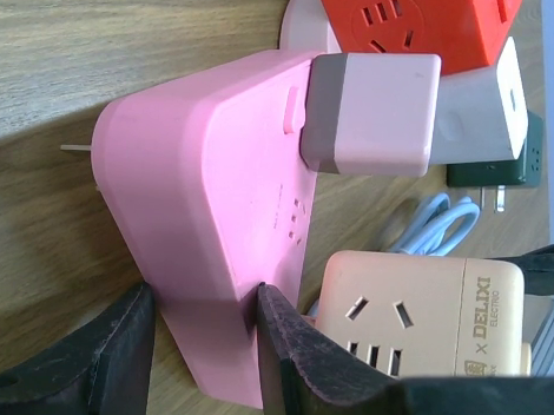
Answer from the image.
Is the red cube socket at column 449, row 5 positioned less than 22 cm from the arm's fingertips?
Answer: yes
